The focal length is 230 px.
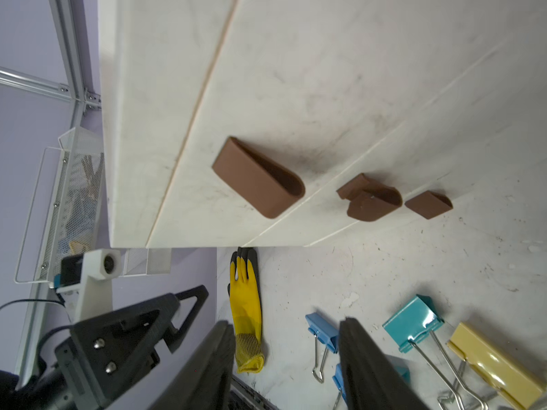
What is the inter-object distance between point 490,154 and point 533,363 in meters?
0.140

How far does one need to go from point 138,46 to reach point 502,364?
261 mm

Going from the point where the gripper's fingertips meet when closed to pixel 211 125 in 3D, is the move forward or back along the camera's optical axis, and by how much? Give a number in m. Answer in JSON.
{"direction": "back", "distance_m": 0.018}

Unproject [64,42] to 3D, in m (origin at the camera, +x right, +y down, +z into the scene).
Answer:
(-0.453, -0.330, 0.517)

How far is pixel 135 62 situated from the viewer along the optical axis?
2.23 inches

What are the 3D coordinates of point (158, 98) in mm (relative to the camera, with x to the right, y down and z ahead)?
(-32, -28, 66)

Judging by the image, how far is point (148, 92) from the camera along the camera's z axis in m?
0.064

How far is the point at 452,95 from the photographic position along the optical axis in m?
0.080

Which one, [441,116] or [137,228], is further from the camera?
[137,228]

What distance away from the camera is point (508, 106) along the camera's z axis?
0.092m

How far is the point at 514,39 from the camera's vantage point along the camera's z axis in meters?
0.064

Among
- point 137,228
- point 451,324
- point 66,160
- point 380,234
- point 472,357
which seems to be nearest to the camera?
point 137,228

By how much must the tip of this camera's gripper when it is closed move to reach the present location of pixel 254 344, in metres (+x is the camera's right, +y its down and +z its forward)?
(-0.040, 0.198, 0.348)

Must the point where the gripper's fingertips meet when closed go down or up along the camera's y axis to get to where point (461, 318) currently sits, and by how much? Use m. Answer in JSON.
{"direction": "down", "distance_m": 0.042}

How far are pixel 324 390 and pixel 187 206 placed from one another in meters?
0.318

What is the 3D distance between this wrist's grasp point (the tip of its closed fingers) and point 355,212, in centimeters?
8.6

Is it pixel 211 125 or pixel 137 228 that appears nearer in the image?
pixel 211 125

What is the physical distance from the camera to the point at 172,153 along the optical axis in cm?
8.7

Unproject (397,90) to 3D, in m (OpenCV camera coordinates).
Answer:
(0.042, -0.036, 0.075)

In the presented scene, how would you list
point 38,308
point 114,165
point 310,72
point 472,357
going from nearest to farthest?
point 310,72, point 114,165, point 472,357, point 38,308

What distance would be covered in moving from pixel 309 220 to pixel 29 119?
83.3 cm

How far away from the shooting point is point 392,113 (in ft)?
0.274

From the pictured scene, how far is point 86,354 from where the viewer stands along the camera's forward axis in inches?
7.99

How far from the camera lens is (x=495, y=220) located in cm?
17.5

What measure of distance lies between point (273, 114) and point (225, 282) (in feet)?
2.072

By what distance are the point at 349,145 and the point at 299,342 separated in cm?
34.8

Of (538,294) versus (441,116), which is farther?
(538,294)
